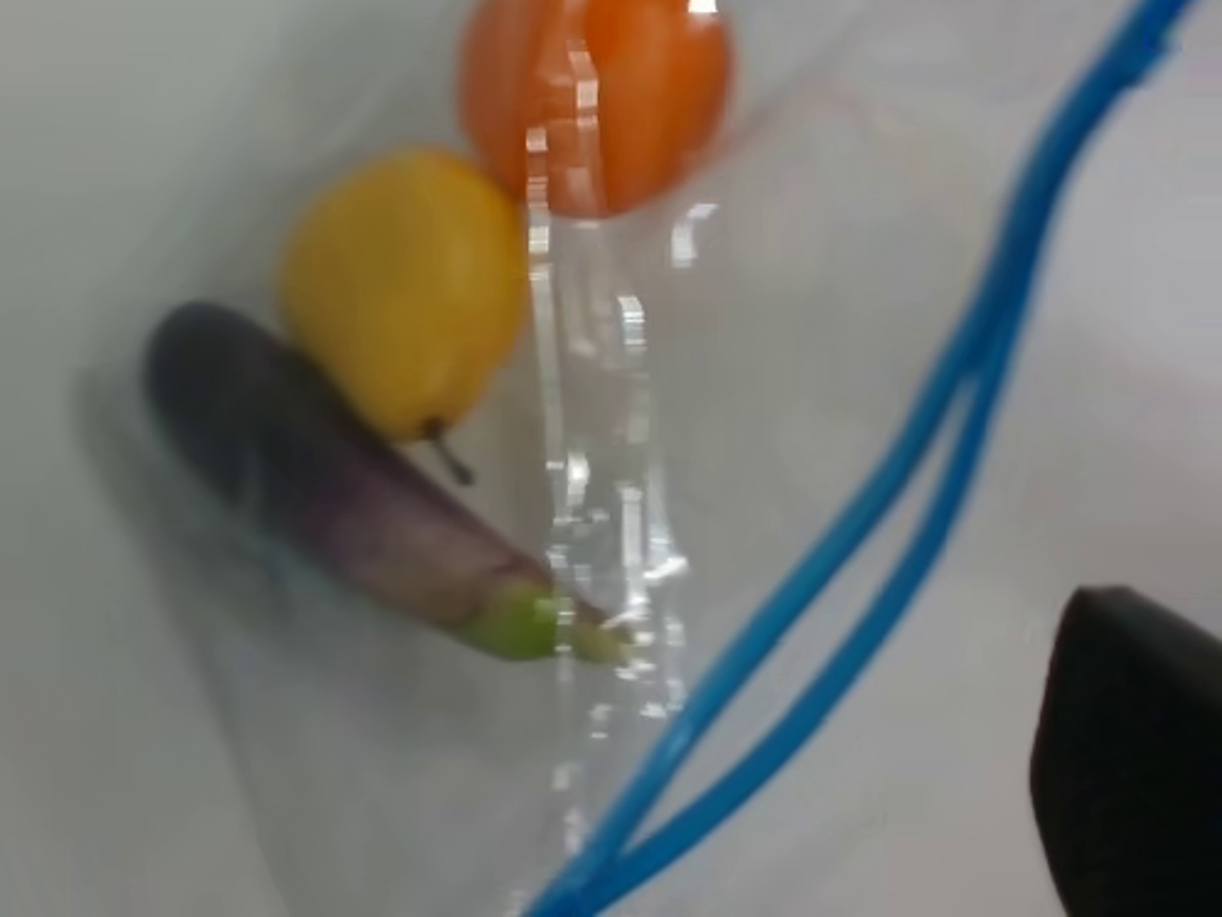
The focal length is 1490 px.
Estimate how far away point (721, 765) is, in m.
0.381
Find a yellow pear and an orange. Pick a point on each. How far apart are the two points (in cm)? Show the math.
Yellow pear: at (404, 266), depth ≈ 43.0 cm
Orange: at (596, 55), depth ≈ 44.3 cm
Difference across the image ≈ 8.5 cm
Depth difference = 44.3 − 43.0 = 1.3 cm
Total distance = √(difference across the image² + depth difference²) = √(8.5² + 1.3²) = 8.6 cm
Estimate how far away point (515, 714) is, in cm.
39.3
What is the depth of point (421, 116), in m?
0.502
